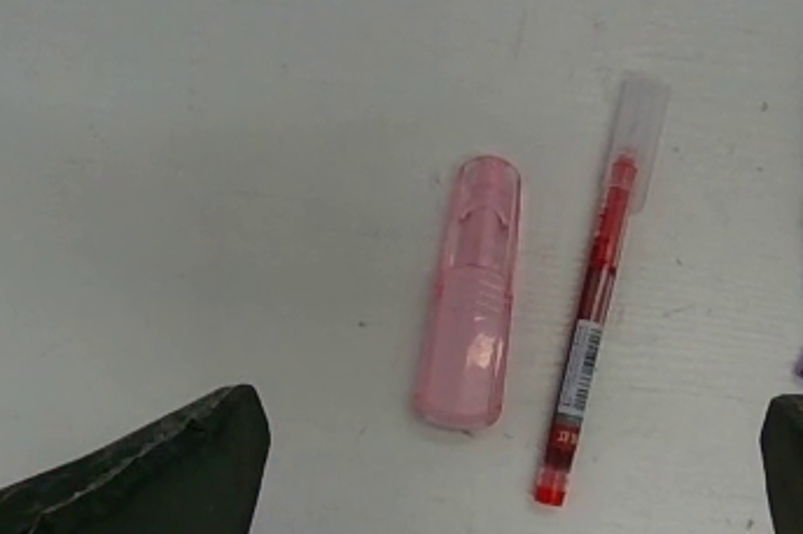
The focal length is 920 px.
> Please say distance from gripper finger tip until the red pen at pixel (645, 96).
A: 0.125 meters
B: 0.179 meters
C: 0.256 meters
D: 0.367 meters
B
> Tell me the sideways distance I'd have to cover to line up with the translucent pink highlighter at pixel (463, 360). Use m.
Left by 0.019 meters
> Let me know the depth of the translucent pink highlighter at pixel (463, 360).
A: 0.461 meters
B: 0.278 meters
B
